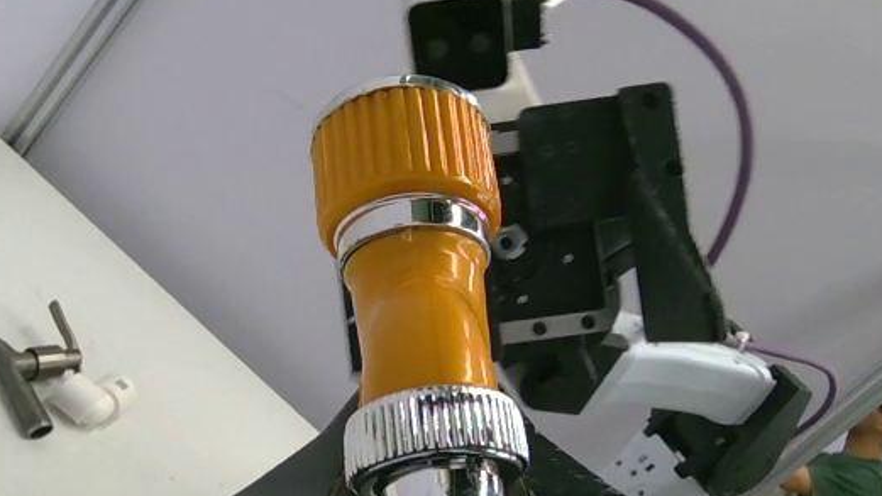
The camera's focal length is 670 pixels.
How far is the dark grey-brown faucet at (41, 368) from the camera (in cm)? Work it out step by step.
True size ≈ 7.0 cm
Opposite edges: (2, 387), (80, 351)
Size in the image = √((80 − 2)² + (387 − 351)²) = 86 px
Distance from the camera = focal length × true size ÷ size in the image = 670 × 7.0 ÷ 86 = 54.5 cm
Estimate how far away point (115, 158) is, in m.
0.866
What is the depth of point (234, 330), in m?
0.896
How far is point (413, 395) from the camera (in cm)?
9.8
